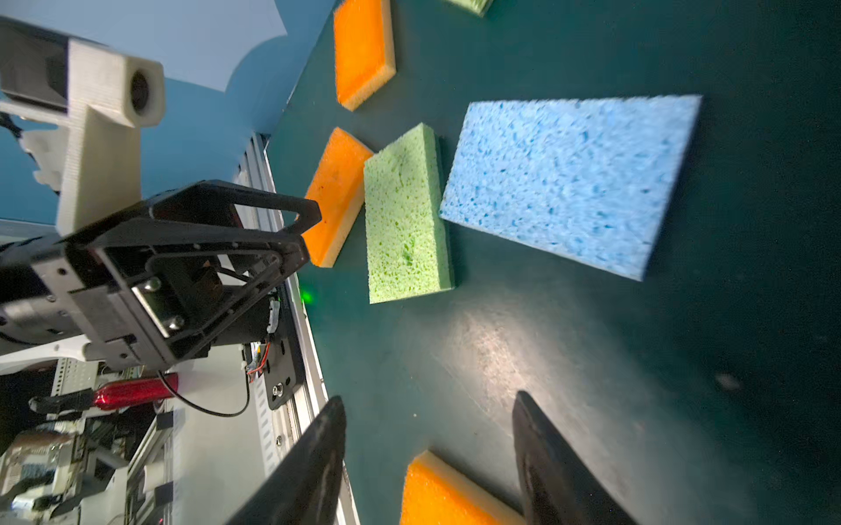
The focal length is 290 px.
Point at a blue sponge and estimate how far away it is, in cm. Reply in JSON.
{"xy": [565, 172], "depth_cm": 15.5}
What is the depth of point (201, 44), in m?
0.42
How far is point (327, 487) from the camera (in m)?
0.08
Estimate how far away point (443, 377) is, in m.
0.20
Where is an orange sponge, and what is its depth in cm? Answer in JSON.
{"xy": [366, 68], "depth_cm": 28.6}
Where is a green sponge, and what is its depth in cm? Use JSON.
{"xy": [404, 226], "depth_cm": 22.1}
